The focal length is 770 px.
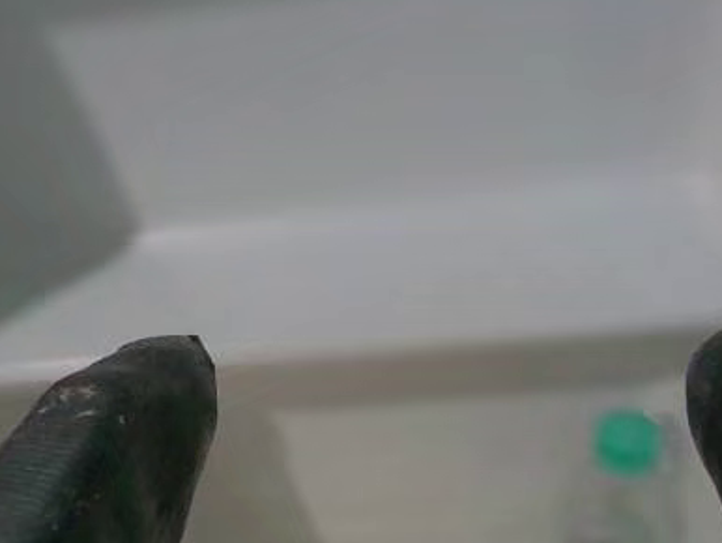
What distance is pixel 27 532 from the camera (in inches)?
2.31

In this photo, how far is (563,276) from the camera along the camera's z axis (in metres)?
0.264

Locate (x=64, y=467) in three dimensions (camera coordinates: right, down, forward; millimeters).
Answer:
(-25, 17, 65)

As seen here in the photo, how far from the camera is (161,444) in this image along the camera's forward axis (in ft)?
0.268

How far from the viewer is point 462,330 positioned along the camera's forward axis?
264 millimetres

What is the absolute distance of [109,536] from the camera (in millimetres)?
67

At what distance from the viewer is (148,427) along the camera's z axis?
0.256ft

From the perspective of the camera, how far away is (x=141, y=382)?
8.1cm

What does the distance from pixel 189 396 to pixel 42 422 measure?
0.075 ft

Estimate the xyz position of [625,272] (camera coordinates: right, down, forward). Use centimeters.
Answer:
(9.2, 0.0, 25.9)

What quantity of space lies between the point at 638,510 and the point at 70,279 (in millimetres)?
273

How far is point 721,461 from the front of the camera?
8.9 centimetres
